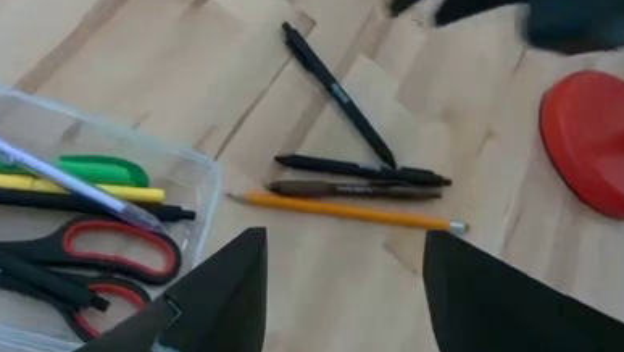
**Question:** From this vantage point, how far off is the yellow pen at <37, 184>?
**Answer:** 30 cm

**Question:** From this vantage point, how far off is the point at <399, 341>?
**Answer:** 36 cm

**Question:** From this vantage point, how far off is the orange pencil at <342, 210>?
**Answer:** 37 cm

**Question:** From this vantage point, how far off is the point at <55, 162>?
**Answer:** 31 cm

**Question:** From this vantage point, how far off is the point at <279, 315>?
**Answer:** 34 cm

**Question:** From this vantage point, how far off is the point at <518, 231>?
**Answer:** 43 cm

